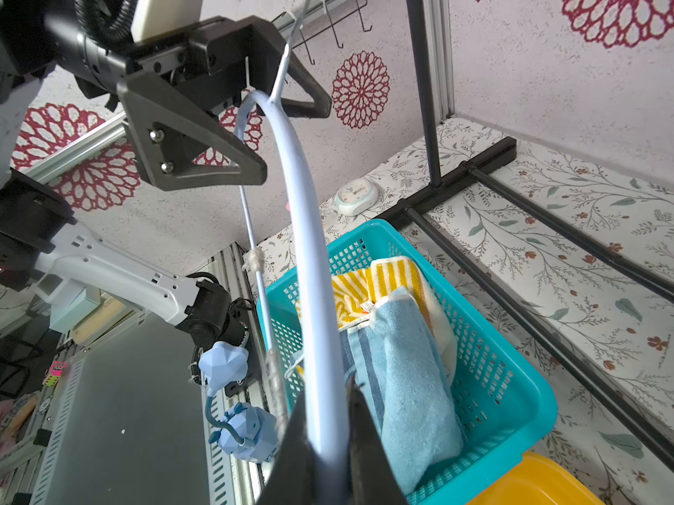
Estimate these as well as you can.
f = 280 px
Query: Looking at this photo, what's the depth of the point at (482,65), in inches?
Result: 26.8 in.
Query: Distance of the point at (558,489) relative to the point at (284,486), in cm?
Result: 36.2 cm.
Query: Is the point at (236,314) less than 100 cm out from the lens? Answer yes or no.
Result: Yes.
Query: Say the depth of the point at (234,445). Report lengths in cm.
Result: 37.2 cm.
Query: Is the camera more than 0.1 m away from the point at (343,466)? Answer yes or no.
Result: No.
